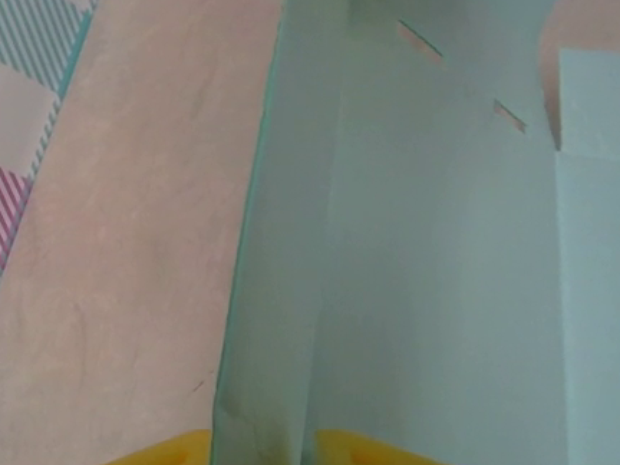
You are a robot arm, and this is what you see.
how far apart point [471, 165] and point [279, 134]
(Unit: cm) 8.1 cm
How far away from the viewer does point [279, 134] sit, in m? 0.093 m
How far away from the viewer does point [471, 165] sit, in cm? 15.8 cm
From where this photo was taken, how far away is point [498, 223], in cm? 16.2 cm
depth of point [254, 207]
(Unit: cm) 8.5 cm
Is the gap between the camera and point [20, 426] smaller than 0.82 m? Yes
